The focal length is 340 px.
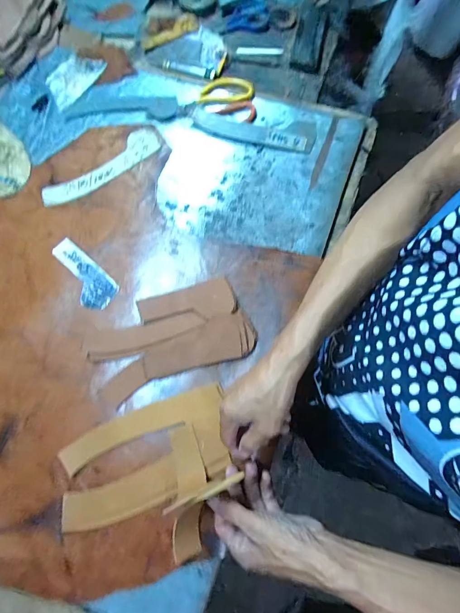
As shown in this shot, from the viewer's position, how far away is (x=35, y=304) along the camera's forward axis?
1.596ft

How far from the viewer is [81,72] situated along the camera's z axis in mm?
600

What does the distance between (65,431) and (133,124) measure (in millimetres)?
498

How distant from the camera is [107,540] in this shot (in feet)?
1.315

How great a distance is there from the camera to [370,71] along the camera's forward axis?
948 mm

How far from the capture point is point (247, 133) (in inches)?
21.75

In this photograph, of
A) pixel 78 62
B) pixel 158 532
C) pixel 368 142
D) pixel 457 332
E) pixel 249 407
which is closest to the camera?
pixel 457 332

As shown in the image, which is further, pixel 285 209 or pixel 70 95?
pixel 70 95

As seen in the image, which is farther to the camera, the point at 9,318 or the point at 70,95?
the point at 70,95

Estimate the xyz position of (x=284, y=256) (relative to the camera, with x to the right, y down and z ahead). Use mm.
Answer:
(80, -73, 501)

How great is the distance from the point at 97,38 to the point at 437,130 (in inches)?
63.70

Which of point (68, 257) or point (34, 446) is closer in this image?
point (34, 446)

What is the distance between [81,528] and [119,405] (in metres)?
0.145

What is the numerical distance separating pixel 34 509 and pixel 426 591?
1.396 feet

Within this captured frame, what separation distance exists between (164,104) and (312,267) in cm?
38.8

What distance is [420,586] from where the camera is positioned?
0.980 ft

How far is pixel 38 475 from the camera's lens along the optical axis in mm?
427

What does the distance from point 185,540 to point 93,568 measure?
0.362ft

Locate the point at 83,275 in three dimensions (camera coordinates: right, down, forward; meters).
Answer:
(-0.217, -0.045, 0.501)

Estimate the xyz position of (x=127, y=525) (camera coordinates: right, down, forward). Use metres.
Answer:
(-0.122, 0.262, 0.404)

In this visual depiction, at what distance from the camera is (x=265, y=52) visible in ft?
2.116

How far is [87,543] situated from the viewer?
40.1 centimetres

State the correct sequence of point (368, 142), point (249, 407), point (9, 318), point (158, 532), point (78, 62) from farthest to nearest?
point (78, 62) > point (368, 142) > point (9, 318) > point (158, 532) > point (249, 407)
